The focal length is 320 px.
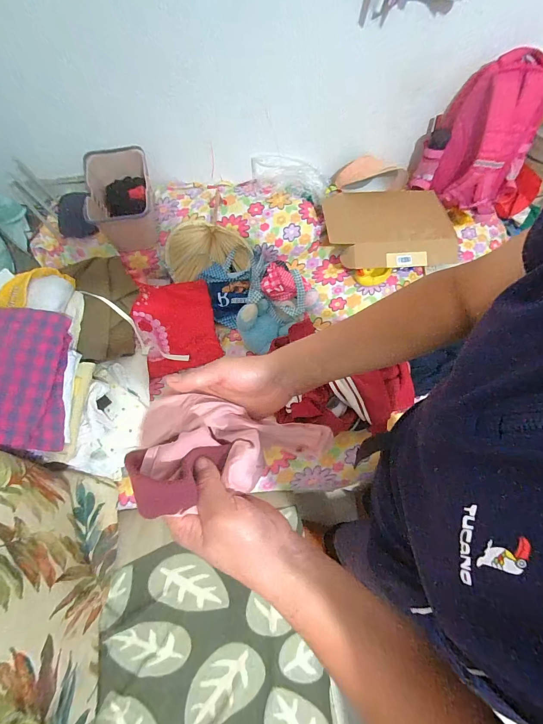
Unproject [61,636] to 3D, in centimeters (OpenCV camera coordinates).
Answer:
(-40.8, 53.4, 61.6)

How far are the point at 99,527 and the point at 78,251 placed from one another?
2.901 ft

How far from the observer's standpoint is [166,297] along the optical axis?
3.557ft

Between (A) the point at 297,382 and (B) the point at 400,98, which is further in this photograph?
(B) the point at 400,98

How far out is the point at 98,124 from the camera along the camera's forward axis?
3.352ft

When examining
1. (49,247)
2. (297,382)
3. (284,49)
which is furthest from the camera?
(49,247)

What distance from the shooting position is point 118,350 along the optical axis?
949 mm

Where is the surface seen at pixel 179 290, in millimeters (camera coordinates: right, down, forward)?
(-318, -247, 1096)

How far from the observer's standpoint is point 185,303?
108.7 centimetres

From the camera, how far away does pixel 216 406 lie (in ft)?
1.05

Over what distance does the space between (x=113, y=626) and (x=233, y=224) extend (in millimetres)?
1169

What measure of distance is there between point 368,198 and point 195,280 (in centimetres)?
70.9

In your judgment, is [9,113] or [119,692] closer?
[119,692]

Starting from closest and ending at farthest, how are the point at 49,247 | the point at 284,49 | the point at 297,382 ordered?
the point at 297,382 → the point at 284,49 → the point at 49,247

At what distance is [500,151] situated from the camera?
102.6cm

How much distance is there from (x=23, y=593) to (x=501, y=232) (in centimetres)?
175.9

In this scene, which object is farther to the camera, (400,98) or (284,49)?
(400,98)

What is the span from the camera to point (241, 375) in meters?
0.32

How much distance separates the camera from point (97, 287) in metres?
0.95

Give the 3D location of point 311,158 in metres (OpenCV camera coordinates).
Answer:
(0.167, -0.852, 1.327)

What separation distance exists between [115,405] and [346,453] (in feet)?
2.13

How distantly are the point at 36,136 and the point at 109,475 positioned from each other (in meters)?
1.09

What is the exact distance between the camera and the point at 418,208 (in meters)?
1.18
